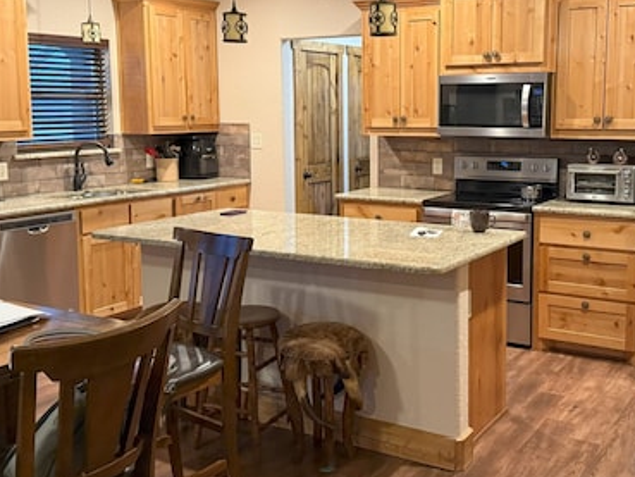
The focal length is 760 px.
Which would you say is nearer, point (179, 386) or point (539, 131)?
point (179, 386)

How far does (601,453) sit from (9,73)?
4.10 m

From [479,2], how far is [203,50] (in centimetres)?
250

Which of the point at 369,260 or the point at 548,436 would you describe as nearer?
the point at 369,260

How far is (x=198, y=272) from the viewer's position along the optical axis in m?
3.03

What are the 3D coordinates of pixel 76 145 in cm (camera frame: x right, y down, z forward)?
(-181, -71, 580)

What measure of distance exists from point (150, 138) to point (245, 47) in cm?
111

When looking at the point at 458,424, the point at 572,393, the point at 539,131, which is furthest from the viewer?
the point at 539,131

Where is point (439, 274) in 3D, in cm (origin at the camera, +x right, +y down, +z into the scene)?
(48, 14, 296)

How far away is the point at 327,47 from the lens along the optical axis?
694 cm

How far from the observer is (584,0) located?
4.63 meters

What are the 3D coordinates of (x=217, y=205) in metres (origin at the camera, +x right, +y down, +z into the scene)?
(-0.80, -0.27, 6.19)

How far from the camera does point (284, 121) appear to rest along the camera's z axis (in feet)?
20.8

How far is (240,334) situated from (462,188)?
2.59 m

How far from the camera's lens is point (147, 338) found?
6.00 feet

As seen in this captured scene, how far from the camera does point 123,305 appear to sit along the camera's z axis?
18.3 ft

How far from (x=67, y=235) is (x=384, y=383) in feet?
8.63

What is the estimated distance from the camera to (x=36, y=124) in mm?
5557

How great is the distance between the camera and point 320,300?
3418 millimetres

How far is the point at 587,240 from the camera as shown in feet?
14.6

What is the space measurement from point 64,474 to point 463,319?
177cm

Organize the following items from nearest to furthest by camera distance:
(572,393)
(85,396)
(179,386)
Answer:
(85,396)
(179,386)
(572,393)

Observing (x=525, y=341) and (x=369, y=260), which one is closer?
(x=369, y=260)
